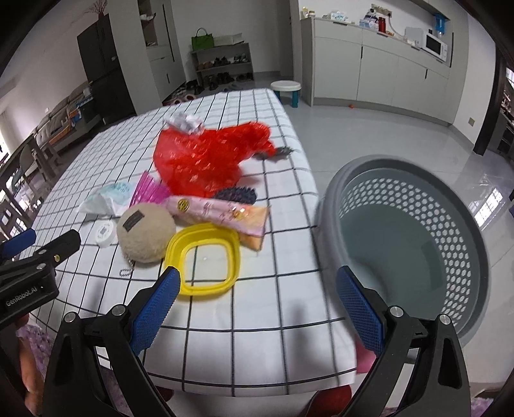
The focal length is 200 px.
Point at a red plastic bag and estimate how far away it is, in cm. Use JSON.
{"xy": [205, 160], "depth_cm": 21.1}
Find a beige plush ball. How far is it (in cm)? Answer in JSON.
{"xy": [144, 233], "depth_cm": 16.5}
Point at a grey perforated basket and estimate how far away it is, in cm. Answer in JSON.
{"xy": [414, 244], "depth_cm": 27.6}
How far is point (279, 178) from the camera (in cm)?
24.7
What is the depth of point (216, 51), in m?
1.990
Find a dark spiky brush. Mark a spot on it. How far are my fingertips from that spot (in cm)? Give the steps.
Where the fingertips would meet: pixel (259, 273), depth ≈ 12.9 cm
Dark spiky brush: pixel (235, 194), depth ≈ 22.0 cm
Forward = object depth − fingertip depth = 22.0 − 12.9 = 9.1 cm
Right of the fingertips ≈ -2.6 cm
Down from the fingertips ≈ -6.4 cm
Total distance = √(forward² + right² + down²) = √(9.1² + (-2.6)² + (-6.4)²) = 11.4 cm
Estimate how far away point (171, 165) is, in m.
0.200
